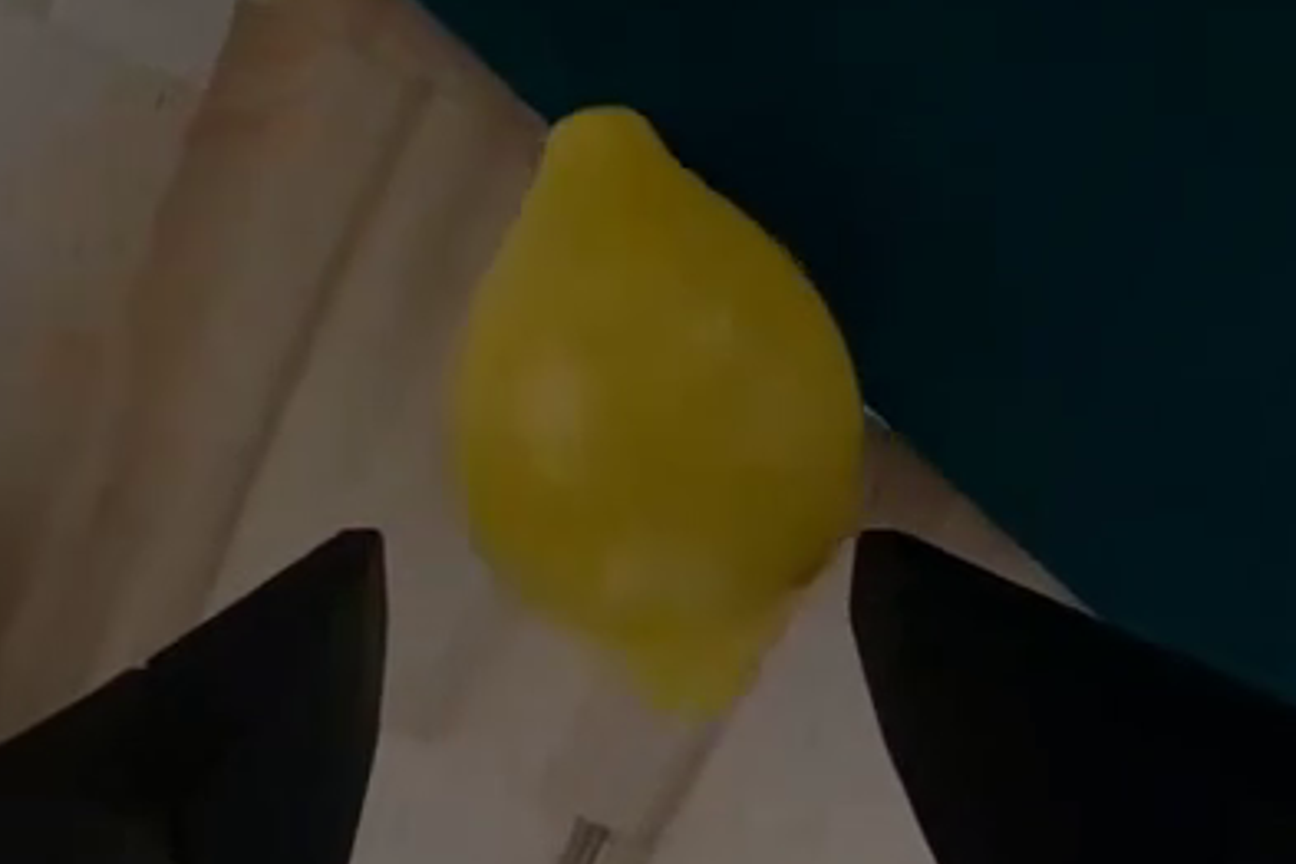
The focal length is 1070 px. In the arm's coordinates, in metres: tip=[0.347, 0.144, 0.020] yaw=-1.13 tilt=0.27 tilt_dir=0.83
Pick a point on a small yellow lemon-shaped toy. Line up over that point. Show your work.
Small yellow lemon-shaped toy: pixel (654, 410)
Spot straight below the gripper: (627, 590)
Offset right in the image ≈ 0.002 m
Offset up in the image ≈ 0.019 m
Image right, in the arm's axes = (cos(yaw), sin(yaw)) = (cos(-1.13), sin(-1.13)) = (0.427, -0.904)
Image up, in the arm's axes = (-sin(yaw), cos(yaw)) = (0.904, 0.427)
Move = offset right × image right + offset up × image up = 0.002 × (0.427, -0.904) + 0.019 × (0.904, 0.427) = (0.018, 0.006) m
Goal = tip + move = (0.347, 0.144) + (0.018, 0.006) = (0.365, 0.150) m
Distance to move = √(0.018² + 0.006²) = 0.019 m
Lined up before the move (within 0.02 m)? 0.019 < 0.02, so yes
